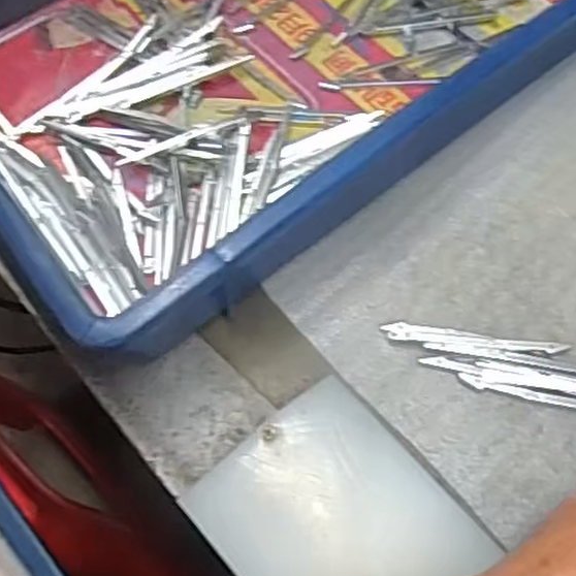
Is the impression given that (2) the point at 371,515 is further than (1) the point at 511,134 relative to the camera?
No

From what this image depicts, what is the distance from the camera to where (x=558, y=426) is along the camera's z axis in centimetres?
34.4

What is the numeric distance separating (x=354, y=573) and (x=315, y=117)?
0.249 metres

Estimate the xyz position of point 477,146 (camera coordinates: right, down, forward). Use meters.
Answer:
(0.109, -0.082, 0.400)

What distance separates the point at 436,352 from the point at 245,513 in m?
0.121

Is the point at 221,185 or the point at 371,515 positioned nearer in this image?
the point at 371,515

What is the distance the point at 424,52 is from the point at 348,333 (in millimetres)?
196

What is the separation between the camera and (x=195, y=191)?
0.401 m

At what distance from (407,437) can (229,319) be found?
10.9 cm

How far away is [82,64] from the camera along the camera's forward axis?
44.8cm

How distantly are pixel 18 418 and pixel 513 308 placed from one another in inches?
27.54

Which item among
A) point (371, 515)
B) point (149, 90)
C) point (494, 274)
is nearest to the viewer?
point (371, 515)

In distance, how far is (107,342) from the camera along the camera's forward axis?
298mm

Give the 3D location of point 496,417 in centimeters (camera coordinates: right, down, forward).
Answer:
(10.2, 6.3, 34.8)

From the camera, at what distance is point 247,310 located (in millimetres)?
379

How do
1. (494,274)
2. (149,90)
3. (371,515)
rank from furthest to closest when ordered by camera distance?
1. (149,90)
2. (494,274)
3. (371,515)

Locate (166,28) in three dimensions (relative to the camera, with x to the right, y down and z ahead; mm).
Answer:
(-78, -168, 452)

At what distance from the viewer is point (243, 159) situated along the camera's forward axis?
40.4 centimetres

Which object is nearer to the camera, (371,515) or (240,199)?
(371,515)

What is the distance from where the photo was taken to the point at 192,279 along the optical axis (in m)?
0.315

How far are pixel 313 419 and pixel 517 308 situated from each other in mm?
122

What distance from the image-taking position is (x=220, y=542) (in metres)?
0.326

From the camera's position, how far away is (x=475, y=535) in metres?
0.319
